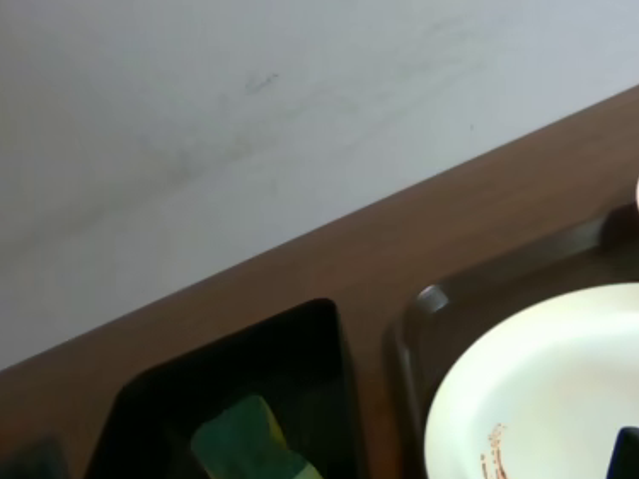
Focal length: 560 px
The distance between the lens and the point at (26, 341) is 68.6 cm.
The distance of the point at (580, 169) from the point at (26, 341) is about 65.4 cm.
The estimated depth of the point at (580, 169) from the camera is 49.3 cm.
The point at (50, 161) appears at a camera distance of 59.5 cm.
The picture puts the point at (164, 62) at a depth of 56.0 cm.
